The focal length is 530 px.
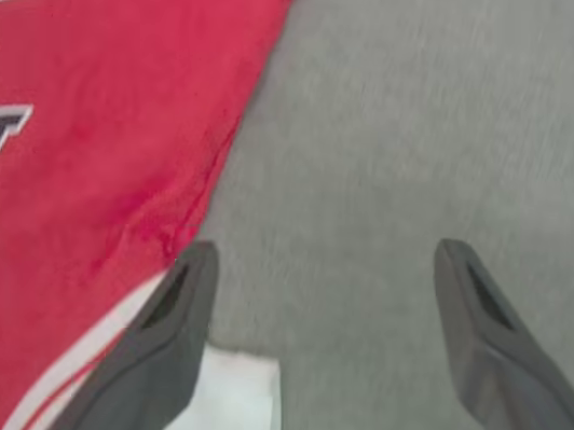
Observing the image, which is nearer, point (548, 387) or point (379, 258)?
point (548, 387)

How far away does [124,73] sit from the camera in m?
0.226

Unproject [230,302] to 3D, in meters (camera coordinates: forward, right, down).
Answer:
(0.225, -0.023, 0.035)

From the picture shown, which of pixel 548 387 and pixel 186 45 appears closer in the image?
pixel 548 387

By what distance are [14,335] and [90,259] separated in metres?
0.037

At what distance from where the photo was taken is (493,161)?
240 mm

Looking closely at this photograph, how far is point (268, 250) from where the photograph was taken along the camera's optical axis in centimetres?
22.8

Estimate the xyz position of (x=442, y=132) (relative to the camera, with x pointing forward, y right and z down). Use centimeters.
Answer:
(24.2, 7.2, -3.8)

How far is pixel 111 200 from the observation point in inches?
8.40

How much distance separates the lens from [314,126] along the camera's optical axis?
24.0 centimetres

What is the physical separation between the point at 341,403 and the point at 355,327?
3.0cm

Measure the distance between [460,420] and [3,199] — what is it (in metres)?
0.200

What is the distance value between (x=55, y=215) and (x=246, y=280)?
0.259ft

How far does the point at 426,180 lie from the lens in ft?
0.777

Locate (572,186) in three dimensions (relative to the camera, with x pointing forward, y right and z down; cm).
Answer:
(24.1, 13.2, -1.3)

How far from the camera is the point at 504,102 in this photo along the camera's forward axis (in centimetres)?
24.8

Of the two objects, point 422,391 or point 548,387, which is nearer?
point 548,387

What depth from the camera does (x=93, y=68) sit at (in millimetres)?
226

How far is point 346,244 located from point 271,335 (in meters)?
0.049

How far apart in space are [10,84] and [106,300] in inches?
3.90

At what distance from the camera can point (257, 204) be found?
23.2 cm
